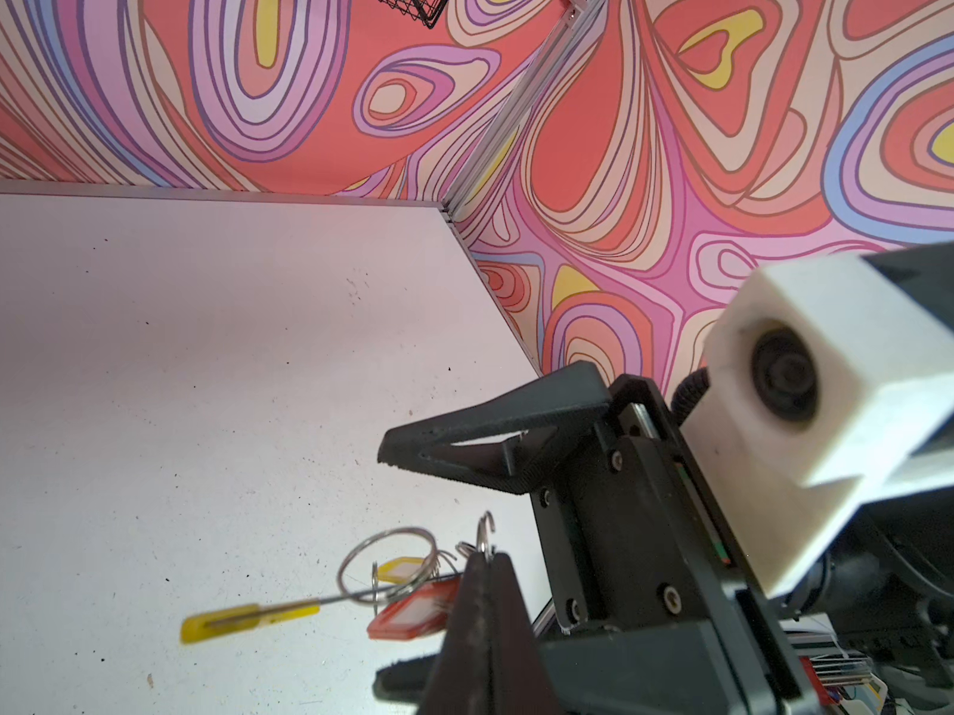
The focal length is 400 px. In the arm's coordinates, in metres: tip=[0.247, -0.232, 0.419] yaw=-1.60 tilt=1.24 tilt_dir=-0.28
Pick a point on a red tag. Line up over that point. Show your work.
Red tag: pixel (393, 624)
Going straight down, the gripper lands at: (421, 603)
Gap right in the picture ≈ -0.005 m
Gap up in the picture ≈ -0.004 m
Picture right, in the arm's axes = (cos(yaw), sin(yaw)) = (cos(-1.60), sin(-1.60)) = (-0.029, -1.000)
Picture up, in the arm's axes = (-sin(yaw), cos(yaw)) = (1.000, -0.029)
Move = gap right · picture right + gap up · picture up = -0.005 · (-0.029, -1.000) + (-0.004) · (1.000, -0.029) = (-0.004, 0.005) m
New position = tip + move = (0.247, -0.232) + (-0.004, 0.005) = (0.243, -0.227) m
Length of the move = √((-0.004)² + 0.005²) = 0.006 m
Lined up to begin with (within 0.02 m)? 0.006 < 0.02, so yes
